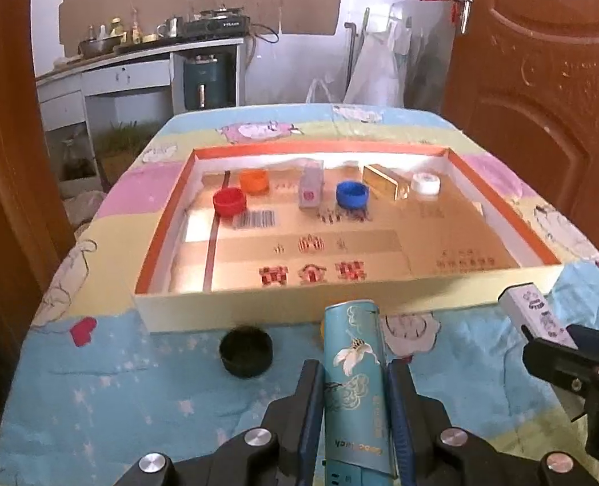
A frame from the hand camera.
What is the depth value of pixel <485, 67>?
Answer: Somewhere near 0.806 m.
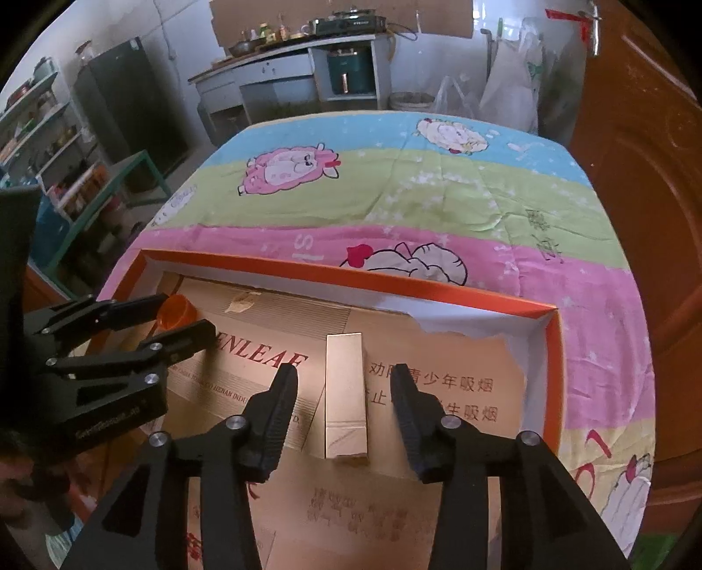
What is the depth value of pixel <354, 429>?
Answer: Somewhere near 0.105 m.
